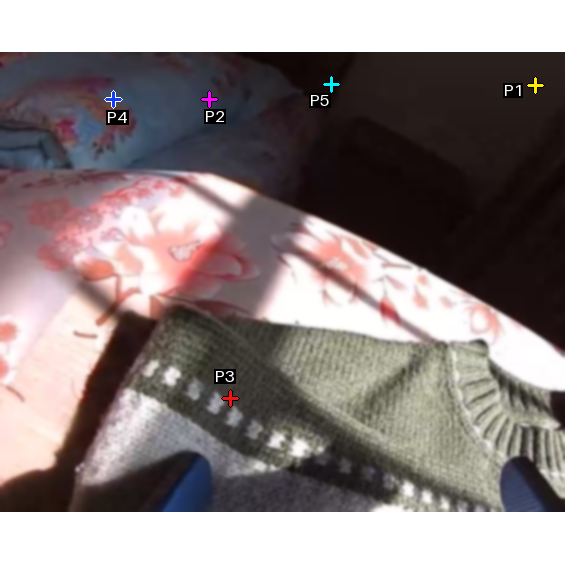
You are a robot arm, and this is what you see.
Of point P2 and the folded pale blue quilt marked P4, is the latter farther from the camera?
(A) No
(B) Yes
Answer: (A) No
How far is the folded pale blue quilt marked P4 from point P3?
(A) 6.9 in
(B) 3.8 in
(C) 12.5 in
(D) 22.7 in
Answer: (D) 22.7 in
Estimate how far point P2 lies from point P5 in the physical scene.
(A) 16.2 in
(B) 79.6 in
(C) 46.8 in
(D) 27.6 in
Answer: (D) 27.6 in
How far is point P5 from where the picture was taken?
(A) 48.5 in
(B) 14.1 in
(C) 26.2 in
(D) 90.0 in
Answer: (A) 48.5 in
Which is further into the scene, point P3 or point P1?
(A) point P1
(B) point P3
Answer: (A) point P1
